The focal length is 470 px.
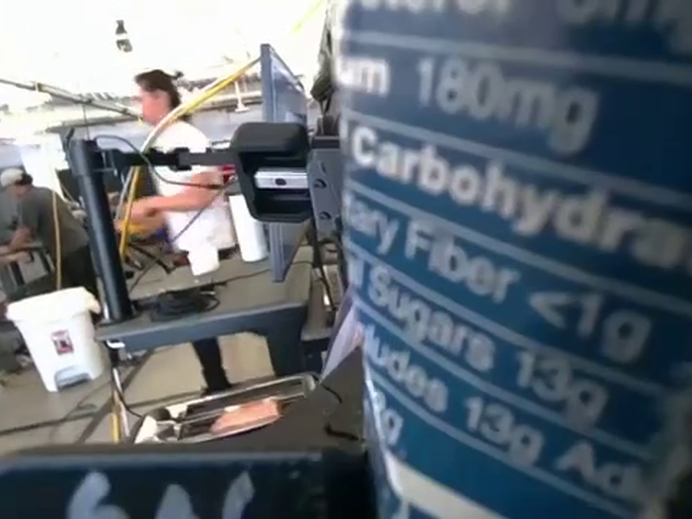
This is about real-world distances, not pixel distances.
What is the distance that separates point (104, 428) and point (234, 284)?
1932 millimetres

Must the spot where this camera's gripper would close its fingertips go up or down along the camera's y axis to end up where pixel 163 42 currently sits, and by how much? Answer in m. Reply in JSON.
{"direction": "up", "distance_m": 1.945}

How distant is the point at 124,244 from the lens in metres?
1.098

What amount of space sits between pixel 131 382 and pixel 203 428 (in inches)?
113.48

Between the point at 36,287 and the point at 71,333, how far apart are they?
107.5 cm

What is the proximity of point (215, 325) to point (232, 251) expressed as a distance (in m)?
0.612

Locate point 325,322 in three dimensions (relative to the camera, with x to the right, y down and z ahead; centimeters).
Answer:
(-4.4, 13.8, 103.6)

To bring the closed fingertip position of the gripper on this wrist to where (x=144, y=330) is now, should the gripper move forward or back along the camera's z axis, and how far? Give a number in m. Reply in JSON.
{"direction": "forward", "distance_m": 0.904}

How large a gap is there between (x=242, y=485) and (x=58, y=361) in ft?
11.961

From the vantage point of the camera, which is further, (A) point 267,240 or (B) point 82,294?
(B) point 82,294

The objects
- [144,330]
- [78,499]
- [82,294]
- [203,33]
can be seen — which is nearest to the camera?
[78,499]

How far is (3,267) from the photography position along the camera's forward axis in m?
3.992

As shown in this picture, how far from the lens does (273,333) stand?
3.342 feet

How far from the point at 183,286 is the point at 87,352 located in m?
2.387

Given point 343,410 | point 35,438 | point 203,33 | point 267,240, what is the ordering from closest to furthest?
point 343,410, point 267,240, point 35,438, point 203,33

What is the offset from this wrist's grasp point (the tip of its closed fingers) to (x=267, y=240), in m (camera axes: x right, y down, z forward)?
(-0.264, -0.081, 1.395)

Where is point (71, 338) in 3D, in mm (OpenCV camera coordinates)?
(-1747, 504, 3133)

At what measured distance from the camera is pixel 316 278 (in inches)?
49.27

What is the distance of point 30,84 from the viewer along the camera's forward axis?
14.175ft

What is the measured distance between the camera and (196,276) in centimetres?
133.8

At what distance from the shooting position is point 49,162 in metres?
3.989

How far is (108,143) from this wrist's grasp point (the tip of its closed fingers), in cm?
109.4

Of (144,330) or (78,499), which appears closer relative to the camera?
(78,499)

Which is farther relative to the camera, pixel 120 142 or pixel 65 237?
pixel 65 237

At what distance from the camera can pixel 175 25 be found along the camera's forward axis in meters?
4.234

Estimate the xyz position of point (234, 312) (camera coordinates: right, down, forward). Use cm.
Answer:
(-23.5, 11.2, 101.9)

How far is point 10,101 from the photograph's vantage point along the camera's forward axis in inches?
170.45
